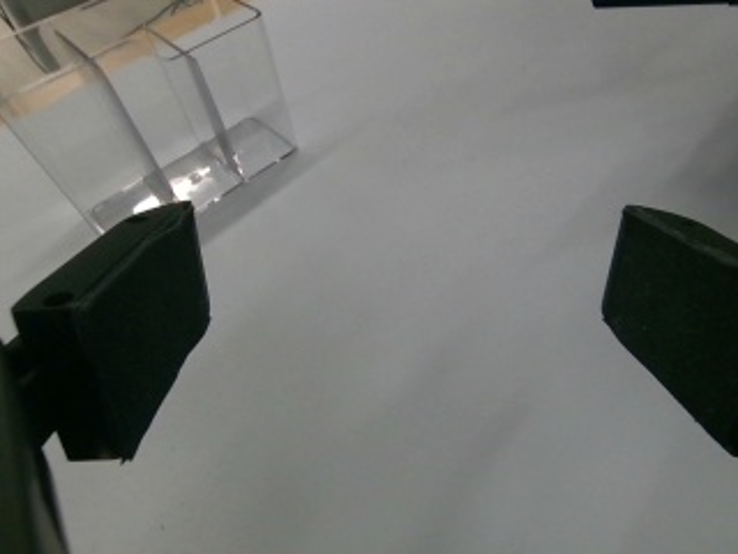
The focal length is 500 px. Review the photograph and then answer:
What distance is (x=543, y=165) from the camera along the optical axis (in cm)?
28.3

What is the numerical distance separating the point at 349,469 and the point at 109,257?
142 millimetres

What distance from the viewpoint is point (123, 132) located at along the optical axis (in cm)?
23.8

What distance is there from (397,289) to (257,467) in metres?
0.101

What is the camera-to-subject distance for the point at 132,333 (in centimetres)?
7.7

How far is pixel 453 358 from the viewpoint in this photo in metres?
0.216

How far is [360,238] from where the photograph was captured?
0.873ft

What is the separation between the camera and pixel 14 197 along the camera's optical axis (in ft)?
1.075

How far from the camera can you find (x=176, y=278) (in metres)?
0.090

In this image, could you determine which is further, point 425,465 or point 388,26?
point 388,26

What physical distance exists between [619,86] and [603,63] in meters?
0.028

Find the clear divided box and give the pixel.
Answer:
[137, 118]

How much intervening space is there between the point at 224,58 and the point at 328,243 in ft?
0.347

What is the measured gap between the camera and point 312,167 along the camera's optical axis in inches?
12.12

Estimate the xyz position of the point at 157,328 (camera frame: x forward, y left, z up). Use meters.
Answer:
(0.084, 0.035, -0.009)

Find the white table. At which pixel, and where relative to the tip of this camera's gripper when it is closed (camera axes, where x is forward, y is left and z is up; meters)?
(443, 174), offset (0.181, -0.037, 0.055)

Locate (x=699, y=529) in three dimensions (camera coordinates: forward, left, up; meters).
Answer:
(0.165, -0.111, -0.085)

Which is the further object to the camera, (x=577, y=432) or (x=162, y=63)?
(x=162, y=63)

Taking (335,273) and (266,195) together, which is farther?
(266,195)
